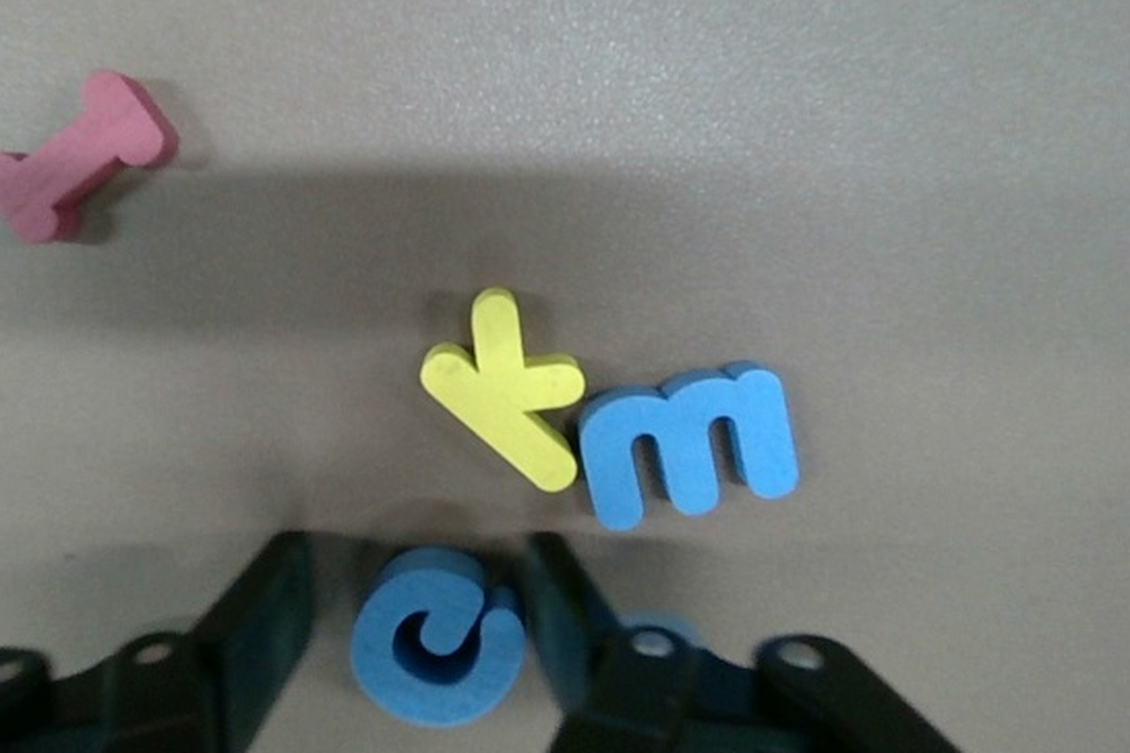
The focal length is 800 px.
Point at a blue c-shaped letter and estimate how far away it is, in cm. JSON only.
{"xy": [437, 636], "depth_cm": 14.3}
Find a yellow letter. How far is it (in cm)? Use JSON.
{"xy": [508, 385], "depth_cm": 13.7}
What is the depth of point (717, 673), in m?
0.107
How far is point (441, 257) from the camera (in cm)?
14.2
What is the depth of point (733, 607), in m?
0.151
